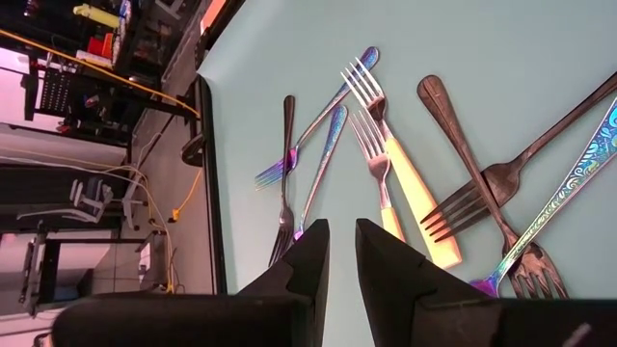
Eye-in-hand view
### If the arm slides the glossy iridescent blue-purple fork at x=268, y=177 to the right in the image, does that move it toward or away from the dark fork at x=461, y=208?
toward

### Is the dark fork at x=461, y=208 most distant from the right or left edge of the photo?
left

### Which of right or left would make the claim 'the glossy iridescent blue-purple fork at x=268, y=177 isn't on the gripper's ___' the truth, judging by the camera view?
right

